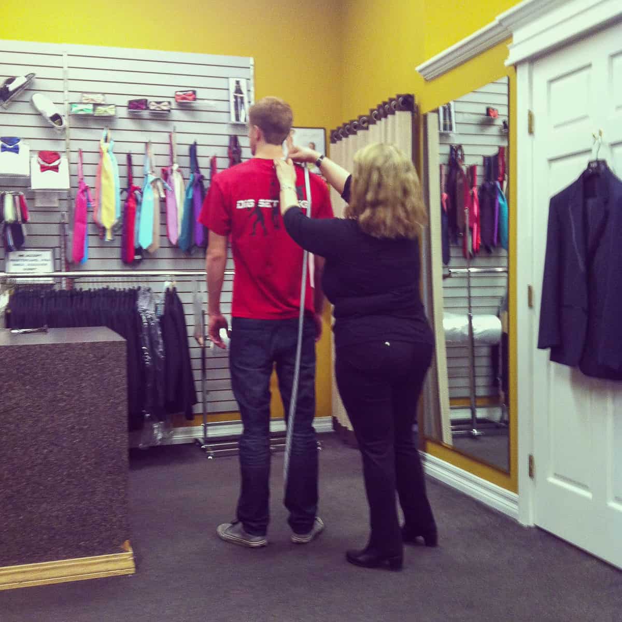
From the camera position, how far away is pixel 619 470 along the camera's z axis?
268cm

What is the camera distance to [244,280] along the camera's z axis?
2793 mm

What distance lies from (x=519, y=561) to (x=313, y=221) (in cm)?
151

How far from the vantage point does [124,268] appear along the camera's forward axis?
488cm

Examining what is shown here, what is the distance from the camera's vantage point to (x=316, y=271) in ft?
9.62

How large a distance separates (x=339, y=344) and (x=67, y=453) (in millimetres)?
1050

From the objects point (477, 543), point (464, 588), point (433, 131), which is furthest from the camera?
point (433, 131)

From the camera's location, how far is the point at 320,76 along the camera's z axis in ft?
17.5

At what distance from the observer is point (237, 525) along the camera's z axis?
119 inches

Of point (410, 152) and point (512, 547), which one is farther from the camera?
point (410, 152)

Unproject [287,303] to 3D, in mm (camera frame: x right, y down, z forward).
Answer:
(-92, -29, 2795)

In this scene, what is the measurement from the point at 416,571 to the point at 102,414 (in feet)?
4.16

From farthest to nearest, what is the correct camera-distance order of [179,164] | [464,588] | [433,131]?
[179,164]
[433,131]
[464,588]

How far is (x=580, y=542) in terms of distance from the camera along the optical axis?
9.42ft

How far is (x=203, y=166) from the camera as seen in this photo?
5.04 metres

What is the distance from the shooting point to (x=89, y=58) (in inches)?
189

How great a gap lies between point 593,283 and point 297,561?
153 centimetres

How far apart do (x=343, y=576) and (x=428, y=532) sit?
0.44 m

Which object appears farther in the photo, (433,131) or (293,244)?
(433,131)

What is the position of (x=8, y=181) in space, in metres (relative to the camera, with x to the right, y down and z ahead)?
(-1.95, -0.83, 4.64)

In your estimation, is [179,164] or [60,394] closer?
[60,394]

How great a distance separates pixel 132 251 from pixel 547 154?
110 inches

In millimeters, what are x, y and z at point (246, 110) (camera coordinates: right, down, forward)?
(-454, -1409, 5062)
